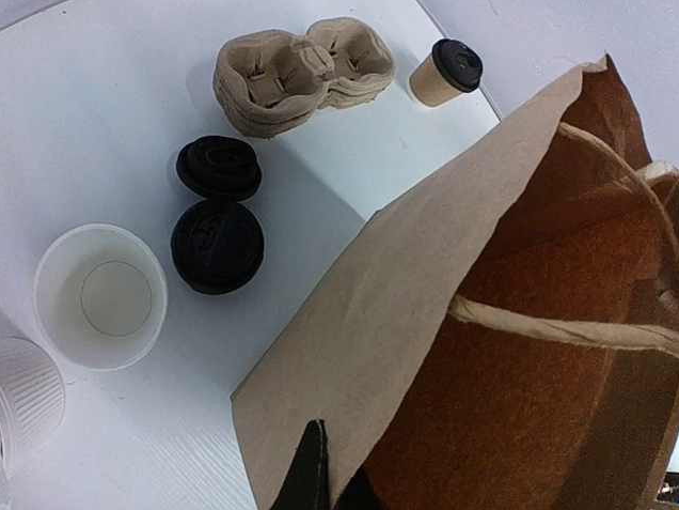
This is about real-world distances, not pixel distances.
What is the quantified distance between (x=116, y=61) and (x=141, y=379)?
35.5 centimetres

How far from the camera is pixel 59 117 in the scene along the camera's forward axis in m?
0.291

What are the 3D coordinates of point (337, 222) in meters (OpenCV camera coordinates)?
(-0.002, -0.038, 0.430)

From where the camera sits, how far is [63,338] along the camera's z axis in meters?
0.171

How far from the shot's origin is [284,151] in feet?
1.353

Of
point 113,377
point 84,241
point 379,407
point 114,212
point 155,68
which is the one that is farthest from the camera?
point 155,68

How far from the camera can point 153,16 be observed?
1.161ft

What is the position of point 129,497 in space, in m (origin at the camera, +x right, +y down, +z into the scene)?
(-0.210, 0.248, 0.269)

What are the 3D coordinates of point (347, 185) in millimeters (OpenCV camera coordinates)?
(10, -86, 444)

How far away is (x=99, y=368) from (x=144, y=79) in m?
0.326

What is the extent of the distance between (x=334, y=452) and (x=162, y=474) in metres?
0.329

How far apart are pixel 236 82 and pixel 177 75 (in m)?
0.118

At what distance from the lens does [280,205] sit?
39.9 cm

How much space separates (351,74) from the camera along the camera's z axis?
410 mm

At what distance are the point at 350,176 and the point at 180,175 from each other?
0.211m

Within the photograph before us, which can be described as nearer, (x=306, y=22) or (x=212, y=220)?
(x=212, y=220)

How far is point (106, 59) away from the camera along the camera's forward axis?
322mm

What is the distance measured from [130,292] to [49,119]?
225 mm

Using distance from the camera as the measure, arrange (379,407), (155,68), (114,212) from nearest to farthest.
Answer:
(379,407), (114,212), (155,68)

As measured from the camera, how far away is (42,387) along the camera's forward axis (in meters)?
0.218

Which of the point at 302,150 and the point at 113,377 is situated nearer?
the point at 113,377

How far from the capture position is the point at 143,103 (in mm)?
340

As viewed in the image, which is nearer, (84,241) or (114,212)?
(84,241)
